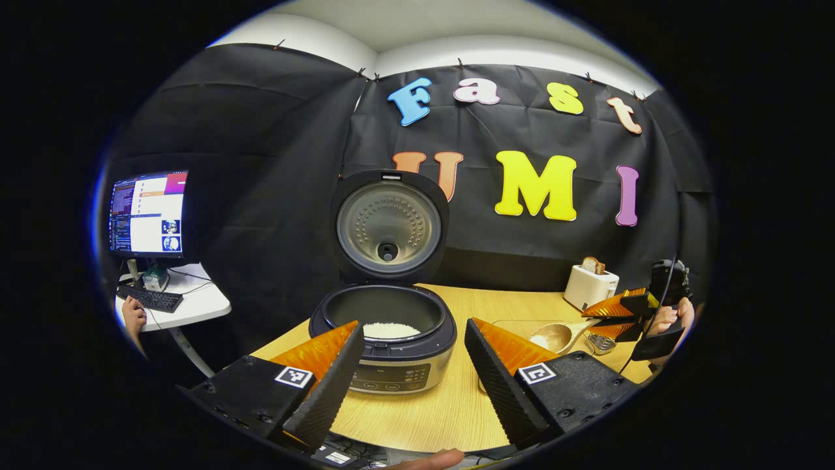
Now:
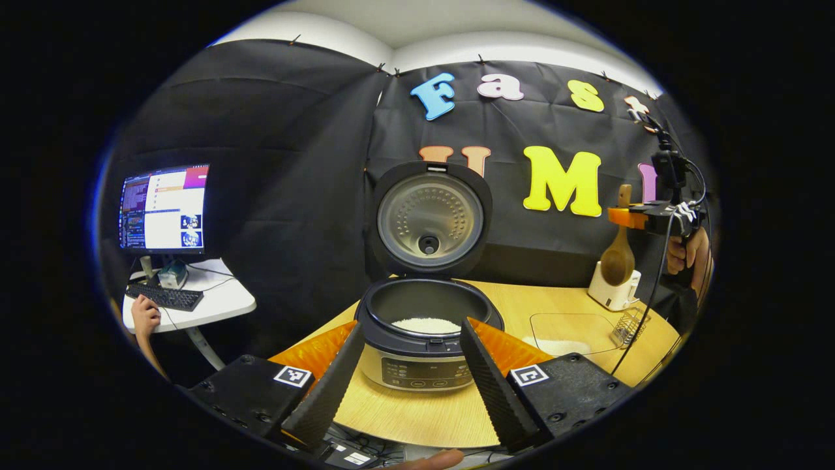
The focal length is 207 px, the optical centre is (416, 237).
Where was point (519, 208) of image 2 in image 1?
[491, 213]
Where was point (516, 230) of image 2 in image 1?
[488, 235]
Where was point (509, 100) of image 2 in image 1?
[485, 105]
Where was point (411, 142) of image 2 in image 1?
[385, 148]
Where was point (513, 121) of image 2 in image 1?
[487, 126]
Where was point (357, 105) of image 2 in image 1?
[334, 111]
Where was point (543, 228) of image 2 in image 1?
[516, 233]
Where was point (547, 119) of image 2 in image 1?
[522, 123]
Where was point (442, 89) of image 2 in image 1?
[419, 94]
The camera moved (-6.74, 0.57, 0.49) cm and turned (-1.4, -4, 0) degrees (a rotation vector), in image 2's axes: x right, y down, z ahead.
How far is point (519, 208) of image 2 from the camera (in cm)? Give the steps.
Match in image 1: (491, 213)
Lens distortion: too large to triangulate
Depth ≈ 77.3 cm
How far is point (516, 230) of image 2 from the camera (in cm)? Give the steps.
Match in image 1: (488, 235)
Lens distortion: too large to triangulate
Depth ≈ 77.9 cm
